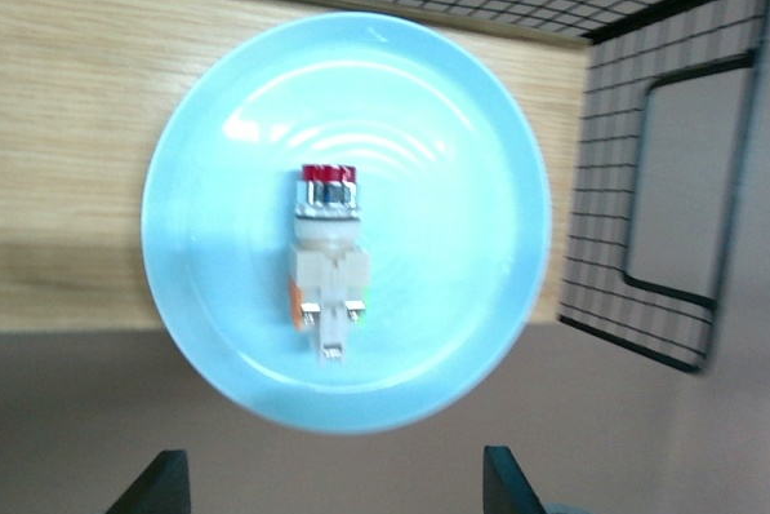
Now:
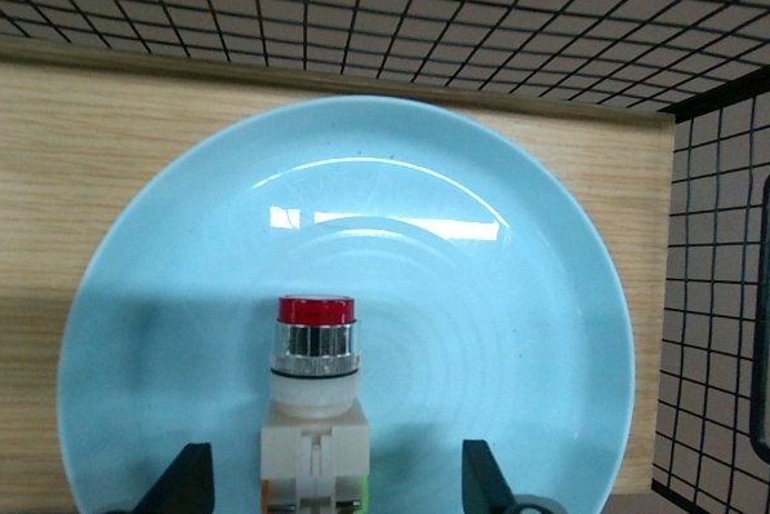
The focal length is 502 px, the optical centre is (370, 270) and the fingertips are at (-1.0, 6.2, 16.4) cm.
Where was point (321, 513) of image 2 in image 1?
[337, 311]
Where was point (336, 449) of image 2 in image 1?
[348, 268]
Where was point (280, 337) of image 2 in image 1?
[303, 192]
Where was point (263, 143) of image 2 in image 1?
[284, 48]
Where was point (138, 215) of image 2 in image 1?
[193, 102]
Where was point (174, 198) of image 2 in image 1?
[218, 89]
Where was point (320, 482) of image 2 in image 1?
[337, 290]
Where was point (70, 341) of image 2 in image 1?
[149, 197]
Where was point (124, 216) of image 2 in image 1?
[184, 103]
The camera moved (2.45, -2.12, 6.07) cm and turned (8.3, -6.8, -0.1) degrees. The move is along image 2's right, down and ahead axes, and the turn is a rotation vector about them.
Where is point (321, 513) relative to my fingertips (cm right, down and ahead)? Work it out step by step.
Match in image 1: (337, 311)
Lens distortion: small
Corrected for the turn = (337, 311) rotated by (-8.3, 6.8, 0.1) degrees = (397, 386)
Shift in y = 386 − 513 = -127 px
Pixels from centre = 386 − 270 = 116 px
Depth = (focal length × move down − pixels from centre × move ahead) ÷ shift = (502 × (-2.12) − 116 × 6.07) ÷ (-127) = (-1064.24 − 704.12) ÷ (-127) = -1768.36 ÷ (-127) = 13.9 cm
Right of the camera = (x − centre x) × depth ÷ focal length = (321 − 370) × 13.9 ÷ 502 = -1.4 cm
Down from the camera = (y − centre y) × depth ÷ focal length = (513 − 270) × 13.9 ÷ 502 = 6.7 cm
From the fingertips = (right, down, depth) − fingertips = (-1.4, 6.7, 13.9) − (-1.0, 6.2, 16.4) = (-0.4, 0.5, -2.5) cm
Would the fingertips close on that exact spot? maybe
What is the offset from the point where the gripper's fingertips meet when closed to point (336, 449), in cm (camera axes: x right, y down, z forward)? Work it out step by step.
Match in image 1: (348, 268)
Lens distortion: small
Corrected for the turn = (348, 268) rotated by (-8.3, 6.8, 0.1) degrees = (408, 341)
Shift in y = 341 − 449 = -108 px
Pixels from centre = 341 − 270 = 71 px
Depth = (focal length × move down − pixels from centre × move ahead) ÷ shift = (502 × (-2.12) − 71 × 6.07) ÷ (-108) = (-1064.24 − 430.97) ÷ (-108) = -1495.21 ÷ (-108) = 13.8 cm
Right of the camera = (x − centre x) × depth ÷ focal length = (336 − 370) × 13.8 ÷ 502 = -0.9 cm
Down from the camera = (y − centre y) × depth ÷ focal length = (449 − 270) × 13.8 ÷ 502 = 4.9 cm
From the fingertips = (right, down, depth) − fingertips = (-0.9, 4.9, 13.8) − (-1.0, 6.2, 16.4) = (0.1, -1.3, -2.6) cm
Would the fingertips close on that exact spot? maybe
